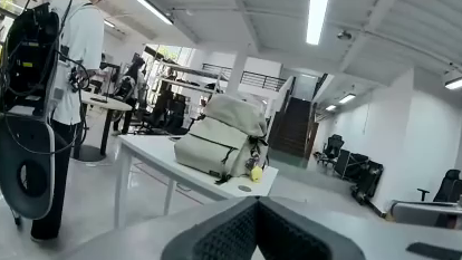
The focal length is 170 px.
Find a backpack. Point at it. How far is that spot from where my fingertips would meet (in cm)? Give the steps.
Where the fingertips would meet: pixel (266, 196), depth ≈ 11.0 cm
Backpack: pixel (224, 144), depth ≈ 69.9 cm
Forward = object depth - fingertip depth = 69.9 - 11.0 = 58.9 cm
Right of the fingertips ≈ -13.3 cm
Down from the fingertips ≈ 5.5 cm
Straight-line distance = √(forward² + right² + down²) = √(58.9² + (-13.3)² + 5.5²) = 60.6 cm
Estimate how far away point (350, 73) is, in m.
3.707
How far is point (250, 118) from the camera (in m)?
0.746
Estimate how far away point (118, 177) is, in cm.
77.3
